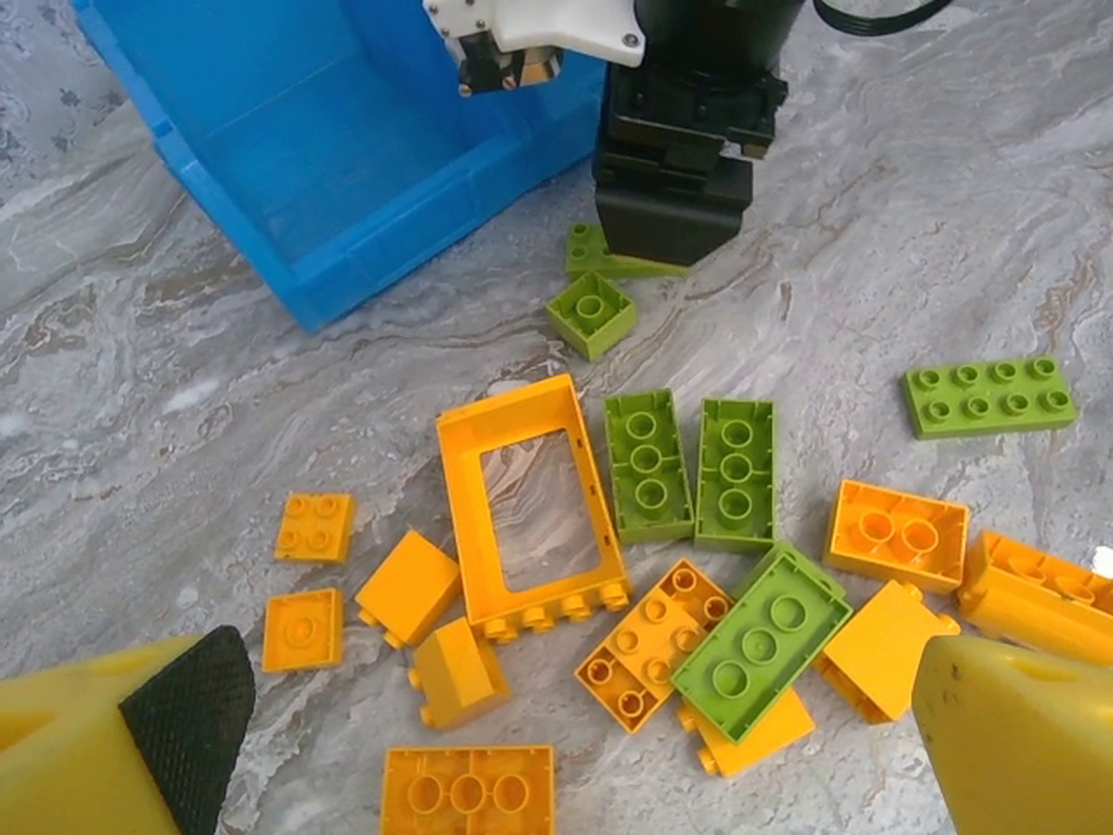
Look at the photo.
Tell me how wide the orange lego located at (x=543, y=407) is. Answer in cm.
I'd say 6.7 centimetres.
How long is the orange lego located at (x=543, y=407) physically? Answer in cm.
Maybe 10.0 centimetres.
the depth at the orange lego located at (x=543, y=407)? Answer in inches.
It's 12.4 inches away.
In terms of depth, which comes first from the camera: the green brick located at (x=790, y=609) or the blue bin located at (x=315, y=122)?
Should be the green brick.
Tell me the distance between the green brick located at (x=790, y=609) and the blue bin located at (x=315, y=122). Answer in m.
That's roughly 0.426 metres.
